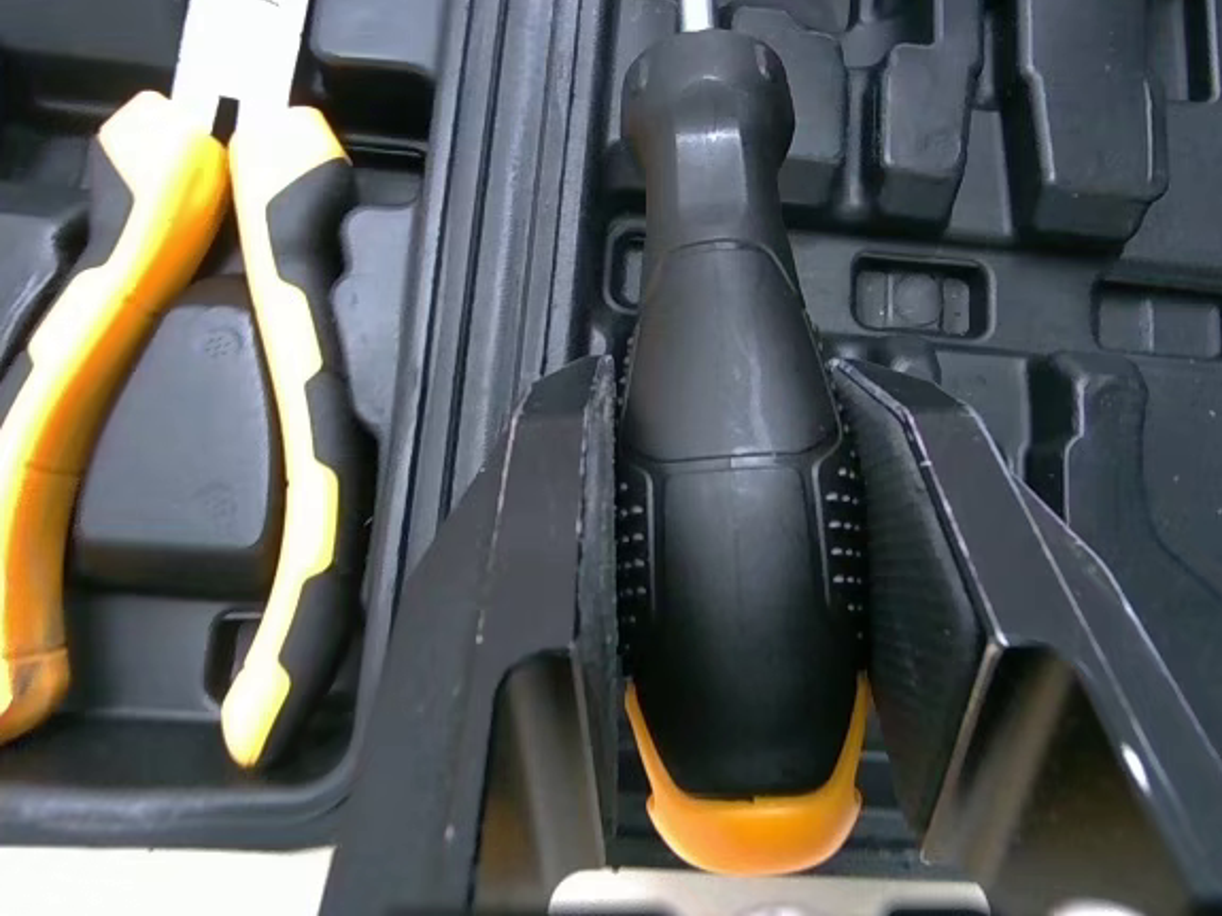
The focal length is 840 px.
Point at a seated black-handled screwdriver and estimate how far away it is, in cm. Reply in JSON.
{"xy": [738, 470], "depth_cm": 7.4}
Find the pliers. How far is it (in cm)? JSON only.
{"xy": [162, 173], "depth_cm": 12.3}
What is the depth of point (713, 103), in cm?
9.6
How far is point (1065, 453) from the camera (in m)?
0.131
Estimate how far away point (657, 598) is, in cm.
7.4
